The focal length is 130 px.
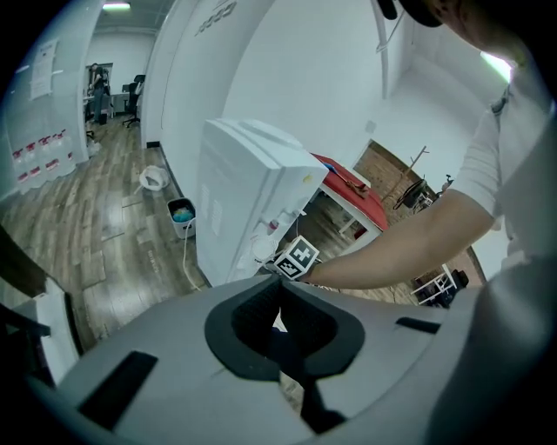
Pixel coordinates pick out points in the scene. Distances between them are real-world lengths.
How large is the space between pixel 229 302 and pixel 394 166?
2885 mm

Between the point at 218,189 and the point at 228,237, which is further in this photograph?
the point at 228,237

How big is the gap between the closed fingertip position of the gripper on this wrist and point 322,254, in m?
1.412

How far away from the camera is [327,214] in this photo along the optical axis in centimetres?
204.7

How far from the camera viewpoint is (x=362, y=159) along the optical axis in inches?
83.22

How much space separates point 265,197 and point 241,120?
22.9cm

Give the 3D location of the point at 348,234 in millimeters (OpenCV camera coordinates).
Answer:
(1093, 211, 1912)

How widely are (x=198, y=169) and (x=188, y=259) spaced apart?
689 mm

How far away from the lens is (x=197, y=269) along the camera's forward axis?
0.745 m

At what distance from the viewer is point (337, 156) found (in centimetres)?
173.7

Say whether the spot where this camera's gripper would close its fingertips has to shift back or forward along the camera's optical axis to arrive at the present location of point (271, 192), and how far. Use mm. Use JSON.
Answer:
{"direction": "forward", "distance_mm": 126}

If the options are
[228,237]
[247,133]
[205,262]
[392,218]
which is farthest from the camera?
[392,218]

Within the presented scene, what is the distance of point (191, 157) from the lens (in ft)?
2.275

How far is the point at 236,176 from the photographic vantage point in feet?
0.793

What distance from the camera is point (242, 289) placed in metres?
0.081

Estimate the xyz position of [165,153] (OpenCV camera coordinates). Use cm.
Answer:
(-142.3, -85.4, 124.7)

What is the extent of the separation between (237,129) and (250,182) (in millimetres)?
139

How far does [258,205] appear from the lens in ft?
0.784

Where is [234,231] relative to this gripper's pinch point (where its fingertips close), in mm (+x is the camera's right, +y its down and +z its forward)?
(-117, -27, 205)

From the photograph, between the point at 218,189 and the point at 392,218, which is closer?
the point at 218,189

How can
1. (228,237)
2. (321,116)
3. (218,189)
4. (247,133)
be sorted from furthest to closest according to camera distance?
(321,116), (228,237), (218,189), (247,133)

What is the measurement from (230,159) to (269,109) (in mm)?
511

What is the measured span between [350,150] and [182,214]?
8.511 feet

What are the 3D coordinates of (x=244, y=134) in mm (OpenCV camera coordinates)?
(-70, -176, 234)

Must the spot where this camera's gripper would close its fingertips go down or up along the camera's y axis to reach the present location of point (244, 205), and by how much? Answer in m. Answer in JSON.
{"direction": "up", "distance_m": 0.084}

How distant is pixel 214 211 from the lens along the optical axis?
0.354 metres

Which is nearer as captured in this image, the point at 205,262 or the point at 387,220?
the point at 205,262
